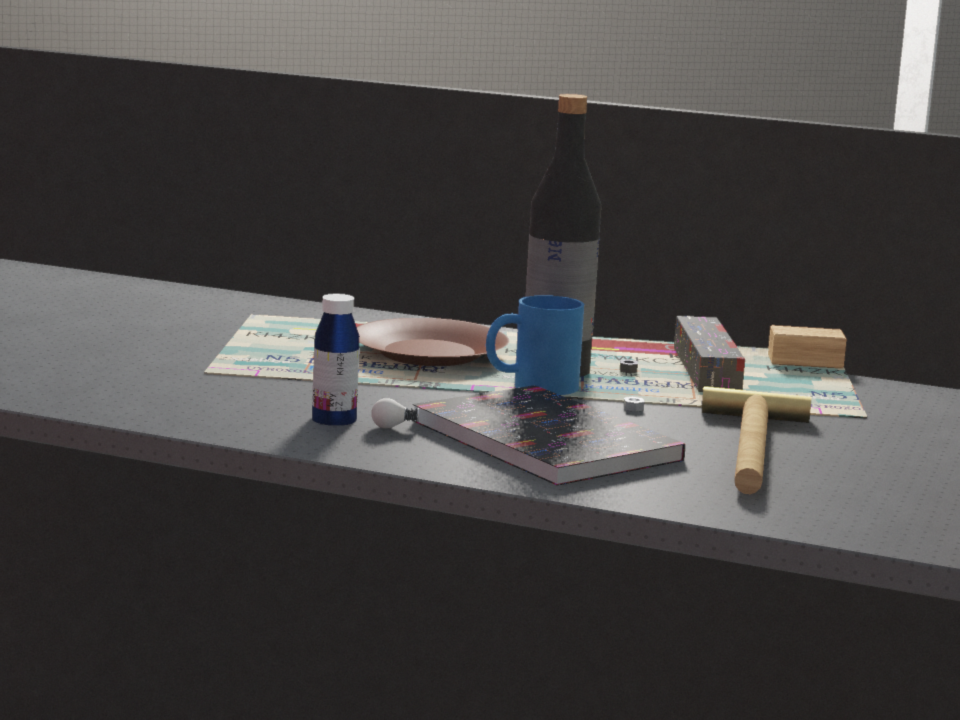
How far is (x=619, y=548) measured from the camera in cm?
266.1

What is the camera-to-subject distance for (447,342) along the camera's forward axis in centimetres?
216.0

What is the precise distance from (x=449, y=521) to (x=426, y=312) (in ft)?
1.017

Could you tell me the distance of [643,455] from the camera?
1756 mm

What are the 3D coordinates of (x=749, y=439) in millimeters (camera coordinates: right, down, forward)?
(254, 75, 1778)

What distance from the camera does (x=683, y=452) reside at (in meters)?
1.785

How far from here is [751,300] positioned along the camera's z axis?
251.6cm

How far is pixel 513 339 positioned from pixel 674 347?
0.188m

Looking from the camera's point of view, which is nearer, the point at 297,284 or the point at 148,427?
the point at 148,427

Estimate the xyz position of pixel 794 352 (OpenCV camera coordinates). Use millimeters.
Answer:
(358, -9, 2149)

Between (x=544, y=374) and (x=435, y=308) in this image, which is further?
(x=435, y=308)

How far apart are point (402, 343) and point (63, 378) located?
0.394 m

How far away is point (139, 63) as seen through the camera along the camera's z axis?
9.045 ft

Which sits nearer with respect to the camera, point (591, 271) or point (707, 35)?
point (591, 271)

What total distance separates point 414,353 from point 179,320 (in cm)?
30.7

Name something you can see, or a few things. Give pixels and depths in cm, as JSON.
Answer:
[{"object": "plate", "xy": [428, 340], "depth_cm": 216.4}, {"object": "bulb", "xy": [392, 413], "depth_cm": 182.4}]

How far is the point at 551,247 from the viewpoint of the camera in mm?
2014

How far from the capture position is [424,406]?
185.9 centimetres
